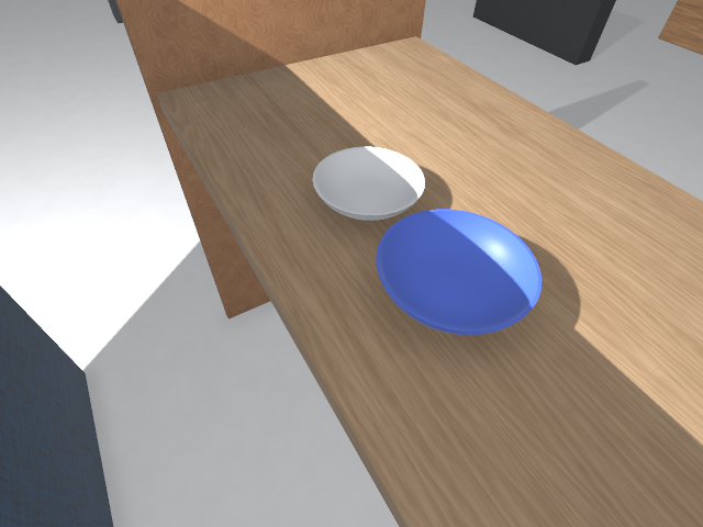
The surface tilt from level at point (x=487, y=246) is 44°.
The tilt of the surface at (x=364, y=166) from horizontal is 41°.
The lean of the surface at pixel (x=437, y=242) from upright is 54°.
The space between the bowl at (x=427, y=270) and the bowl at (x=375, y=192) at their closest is 2 cm.
